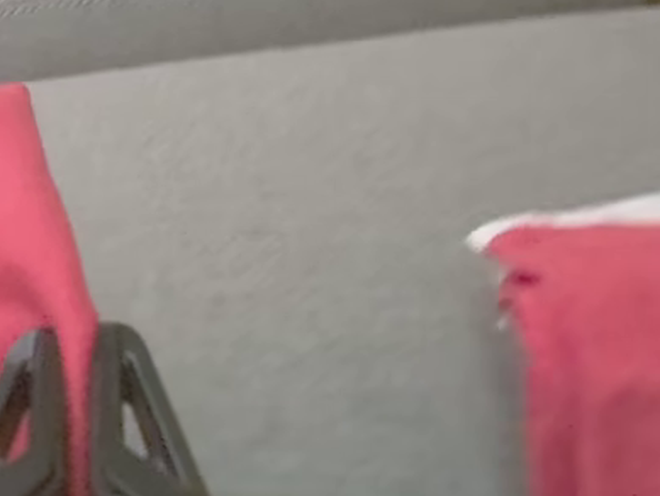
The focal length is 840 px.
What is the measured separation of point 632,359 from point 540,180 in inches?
4.65

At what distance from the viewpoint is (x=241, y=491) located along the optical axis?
19.7 centimetres

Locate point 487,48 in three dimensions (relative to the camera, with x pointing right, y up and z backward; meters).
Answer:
(0.054, 0.072, -0.338)

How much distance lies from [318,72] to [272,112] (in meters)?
0.035

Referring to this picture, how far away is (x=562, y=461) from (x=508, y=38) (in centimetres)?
21.8

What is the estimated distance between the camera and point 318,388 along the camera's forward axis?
8.58 inches

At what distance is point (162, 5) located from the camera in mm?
434

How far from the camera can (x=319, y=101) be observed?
30.8 centimetres

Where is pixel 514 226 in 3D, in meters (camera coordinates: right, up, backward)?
(0.041, 0.005, -0.218)

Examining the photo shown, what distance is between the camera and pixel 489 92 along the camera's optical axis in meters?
0.312

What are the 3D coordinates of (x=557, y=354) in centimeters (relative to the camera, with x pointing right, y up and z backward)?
(3.8, -1.9, -16.6)

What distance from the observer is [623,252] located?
196 mm

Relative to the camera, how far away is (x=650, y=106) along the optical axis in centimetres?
30.7

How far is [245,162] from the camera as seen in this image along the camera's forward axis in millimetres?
280

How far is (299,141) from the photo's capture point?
28.9 centimetres
